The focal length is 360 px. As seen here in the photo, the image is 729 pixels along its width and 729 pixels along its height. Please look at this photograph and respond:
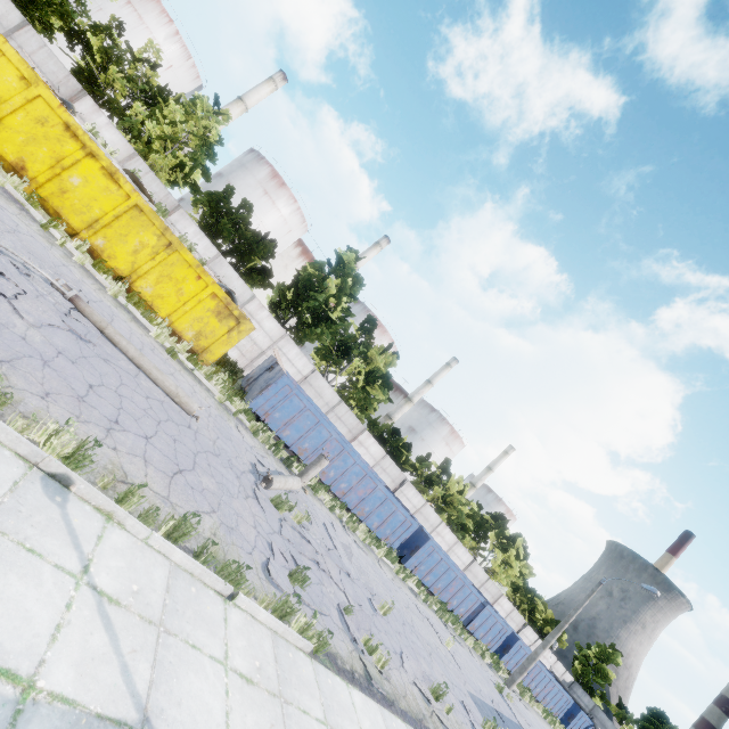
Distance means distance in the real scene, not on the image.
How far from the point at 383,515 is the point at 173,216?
1918cm

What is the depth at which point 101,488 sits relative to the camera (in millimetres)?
4672

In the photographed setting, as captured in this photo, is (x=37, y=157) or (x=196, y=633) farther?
(x=37, y=157)

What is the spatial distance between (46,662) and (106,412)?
4.08 metres

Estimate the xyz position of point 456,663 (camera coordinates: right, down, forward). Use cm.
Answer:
(371, 1211, 1477)

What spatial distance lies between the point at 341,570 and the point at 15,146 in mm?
16081

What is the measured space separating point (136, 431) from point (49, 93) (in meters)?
11.8

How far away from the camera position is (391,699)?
734 centimetres

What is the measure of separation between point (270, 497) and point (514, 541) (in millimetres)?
36980

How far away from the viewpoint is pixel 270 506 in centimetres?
945

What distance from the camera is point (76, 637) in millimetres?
3104

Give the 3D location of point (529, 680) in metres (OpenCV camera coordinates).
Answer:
(12.41, 23.83, 27.48)

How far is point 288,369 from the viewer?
2300cm

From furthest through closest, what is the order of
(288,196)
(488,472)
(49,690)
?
(488,472), (288,196), (49,690)

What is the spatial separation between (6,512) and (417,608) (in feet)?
55.3

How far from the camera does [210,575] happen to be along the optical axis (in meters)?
5.04

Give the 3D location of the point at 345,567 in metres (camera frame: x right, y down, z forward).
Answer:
(-0.57, 6.11, 10.96)

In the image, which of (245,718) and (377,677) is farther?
(377,677)

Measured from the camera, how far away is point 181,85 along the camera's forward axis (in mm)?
45250

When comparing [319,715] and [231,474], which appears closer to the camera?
[319,715]

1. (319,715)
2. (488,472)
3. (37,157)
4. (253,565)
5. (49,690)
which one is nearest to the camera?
(49,690)

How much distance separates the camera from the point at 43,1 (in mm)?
19016

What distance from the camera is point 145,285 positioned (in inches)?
514
